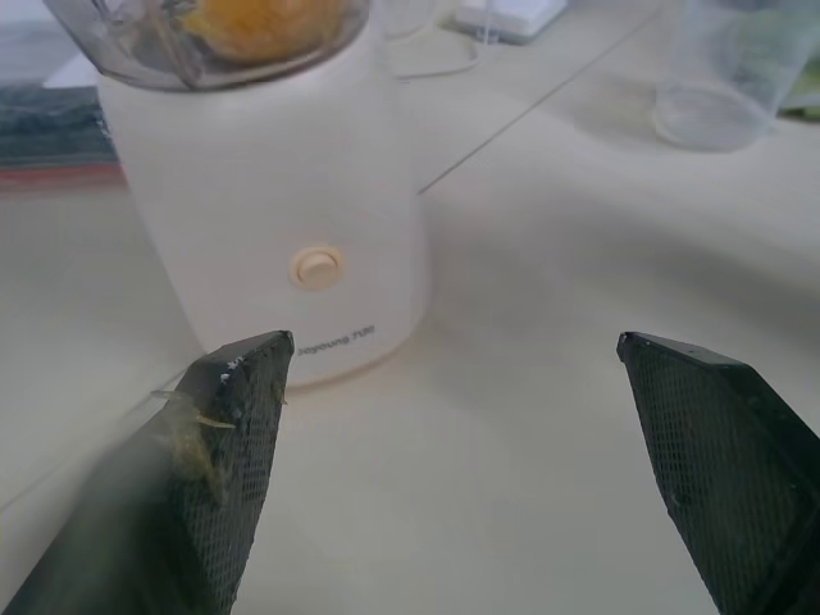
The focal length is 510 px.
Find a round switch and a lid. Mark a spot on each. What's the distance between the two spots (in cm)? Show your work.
Round switch: at (317, 265), depth ≈ 21.4 cm
Lid: at (300, 26), depth ≈ 16.8 cm
Difference in the image plane ≈ 7.7 cm
Depth difference = 21.4 - 16.8 = 4.6 cm
Total distance = √(difference in the image plane² + depth difference²) = √(7.7² + 4.6²) = 9.0 cm
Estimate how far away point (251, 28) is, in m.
0.16
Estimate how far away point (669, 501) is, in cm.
8.3
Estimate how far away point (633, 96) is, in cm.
44.8
